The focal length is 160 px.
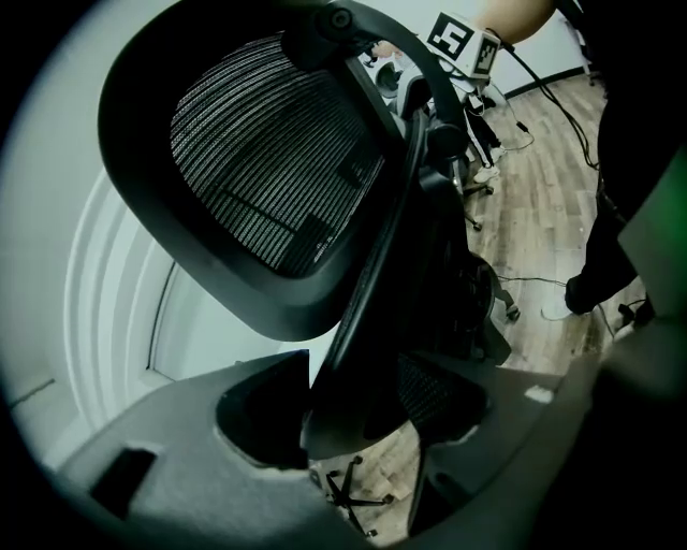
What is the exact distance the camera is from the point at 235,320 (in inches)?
42.93

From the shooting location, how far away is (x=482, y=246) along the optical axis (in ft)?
3.026

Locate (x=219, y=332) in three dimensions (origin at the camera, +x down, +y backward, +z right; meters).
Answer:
(0.461, -1.043, -0.987)

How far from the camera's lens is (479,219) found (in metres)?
1.004

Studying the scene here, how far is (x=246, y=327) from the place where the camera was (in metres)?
1.129

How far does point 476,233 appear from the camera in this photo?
3.261 ft

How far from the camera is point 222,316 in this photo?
105.2 cm

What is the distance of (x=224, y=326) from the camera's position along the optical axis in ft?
3.479

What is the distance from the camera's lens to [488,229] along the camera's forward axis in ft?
2.999

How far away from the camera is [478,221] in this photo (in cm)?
100.6
